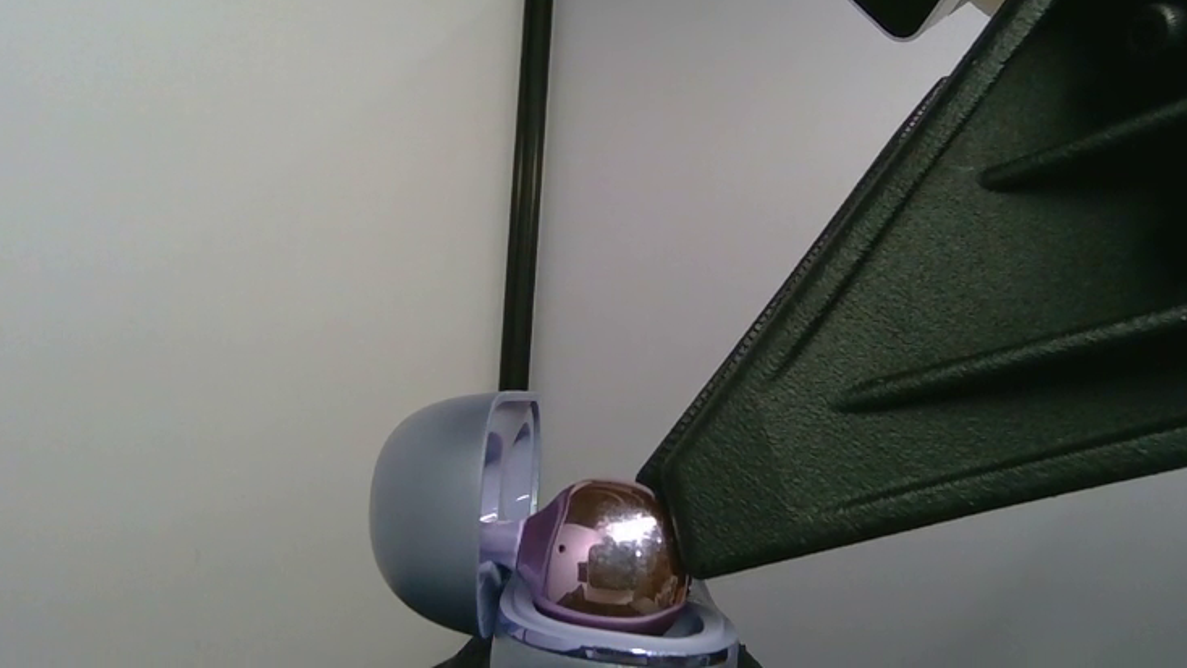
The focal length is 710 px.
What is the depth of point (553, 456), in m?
0.885
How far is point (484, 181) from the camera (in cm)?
87.9
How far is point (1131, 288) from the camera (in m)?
0.075
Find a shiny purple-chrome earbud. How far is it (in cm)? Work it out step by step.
Pixel: (591, 553)
Opposite edges: (578, 623), (593, 480)
Apparent size = sqrt((593 - 578)**2 + (623 - 480)**2) = 144 px
Actual size ~ 1.4 cm
Distance = focal length * actual size / apparent size = 710 * 1.4 / 144 = 6.9 cm
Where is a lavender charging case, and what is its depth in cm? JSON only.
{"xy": [458, 469], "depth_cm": 7.0}
